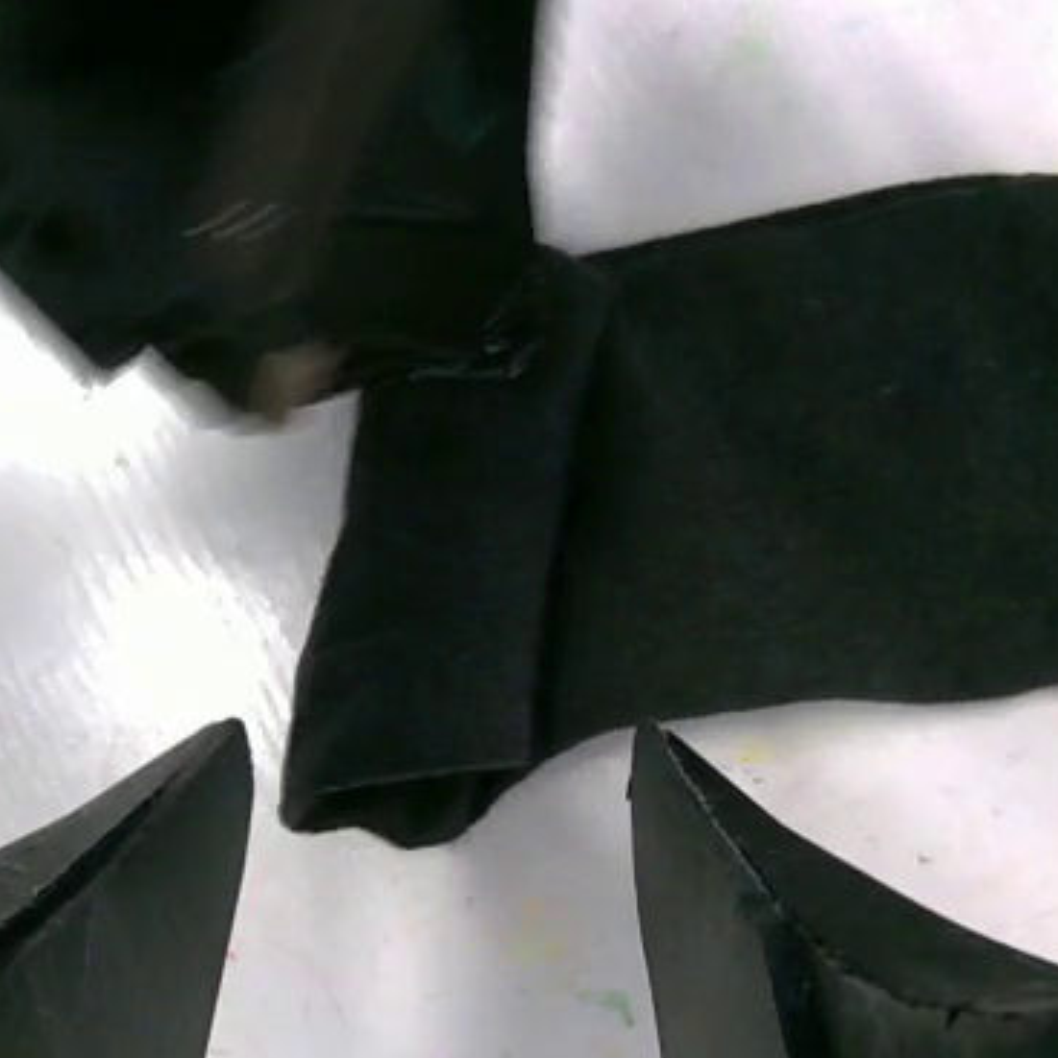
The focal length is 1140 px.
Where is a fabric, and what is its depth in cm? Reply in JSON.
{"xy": [961, 439], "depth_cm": 19.8}
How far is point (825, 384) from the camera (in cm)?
20.2
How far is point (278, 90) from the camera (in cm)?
9.8
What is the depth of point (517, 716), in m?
0.19
